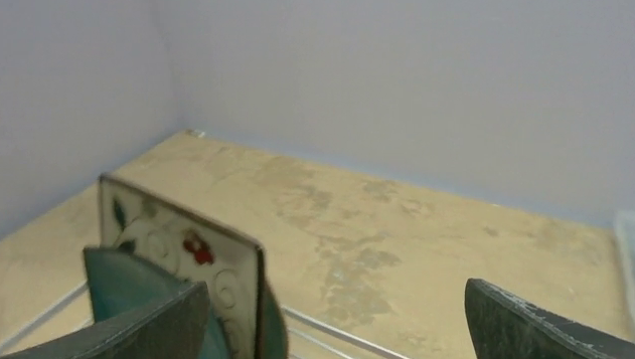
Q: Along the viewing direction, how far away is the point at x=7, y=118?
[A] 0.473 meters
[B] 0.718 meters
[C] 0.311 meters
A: B
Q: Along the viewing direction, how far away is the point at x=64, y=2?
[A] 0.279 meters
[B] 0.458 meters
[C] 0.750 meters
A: C
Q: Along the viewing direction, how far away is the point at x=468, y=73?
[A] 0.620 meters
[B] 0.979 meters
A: A
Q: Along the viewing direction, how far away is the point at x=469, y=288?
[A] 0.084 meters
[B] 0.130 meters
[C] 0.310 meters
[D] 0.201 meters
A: B
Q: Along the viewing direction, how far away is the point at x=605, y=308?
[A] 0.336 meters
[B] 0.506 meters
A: B
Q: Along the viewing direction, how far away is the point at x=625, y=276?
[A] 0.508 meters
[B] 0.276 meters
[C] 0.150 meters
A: A
